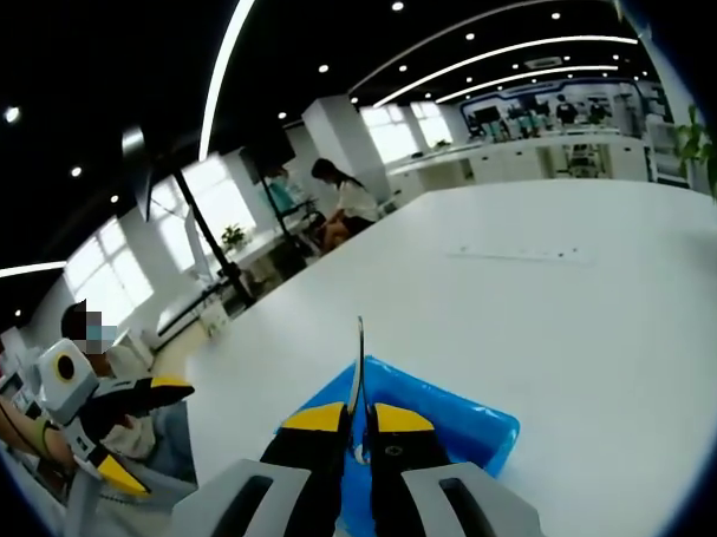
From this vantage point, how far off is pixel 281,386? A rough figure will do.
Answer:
32 centimetres
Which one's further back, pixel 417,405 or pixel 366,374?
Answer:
Pixel 366,374
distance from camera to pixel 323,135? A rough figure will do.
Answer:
380 centimetres
